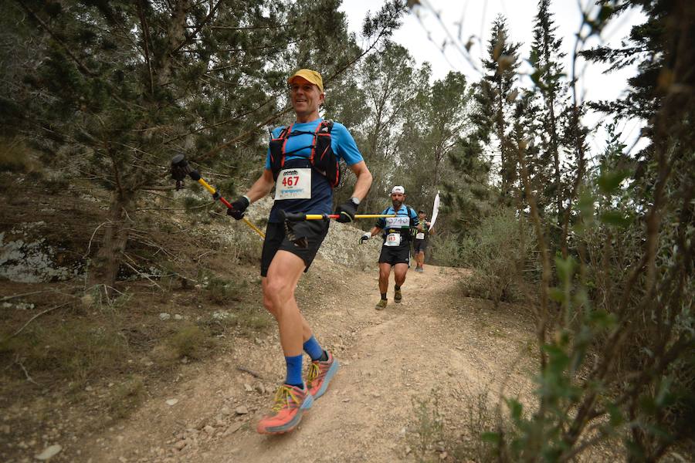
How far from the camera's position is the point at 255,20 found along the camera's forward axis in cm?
494

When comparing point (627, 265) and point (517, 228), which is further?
point (517, 228)

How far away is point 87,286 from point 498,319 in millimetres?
5200

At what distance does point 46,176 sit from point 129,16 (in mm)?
2355

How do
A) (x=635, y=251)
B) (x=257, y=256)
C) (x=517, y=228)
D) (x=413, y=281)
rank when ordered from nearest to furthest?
(x=635, y=251)
(x=517, y=228)
(x=257, y=256)
(x=413, y=281)

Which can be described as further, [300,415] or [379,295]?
[379,295]

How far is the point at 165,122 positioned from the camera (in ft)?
11.0

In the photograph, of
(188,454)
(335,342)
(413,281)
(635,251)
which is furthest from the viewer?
(413,281)

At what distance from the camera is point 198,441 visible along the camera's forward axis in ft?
7.61

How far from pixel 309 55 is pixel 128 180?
287 cm

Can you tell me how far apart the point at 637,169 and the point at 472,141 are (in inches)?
591

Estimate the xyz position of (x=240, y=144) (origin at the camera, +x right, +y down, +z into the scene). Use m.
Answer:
(-1.47, -1.20, 4.44)

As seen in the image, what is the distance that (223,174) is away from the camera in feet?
14.1

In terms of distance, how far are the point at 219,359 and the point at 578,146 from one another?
3362 millimetres

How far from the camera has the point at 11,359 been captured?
8.46ft

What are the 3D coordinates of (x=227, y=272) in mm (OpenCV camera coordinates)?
(-2071, 713, 5551)

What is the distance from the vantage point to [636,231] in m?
2.84

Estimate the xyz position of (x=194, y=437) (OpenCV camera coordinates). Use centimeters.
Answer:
(-112, 151, 236)

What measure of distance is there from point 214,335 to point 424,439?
2557 millimetres

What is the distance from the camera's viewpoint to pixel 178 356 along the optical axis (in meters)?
3.10

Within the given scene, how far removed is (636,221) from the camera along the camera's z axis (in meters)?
2.85

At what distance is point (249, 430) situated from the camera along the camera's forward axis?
238 centimetres
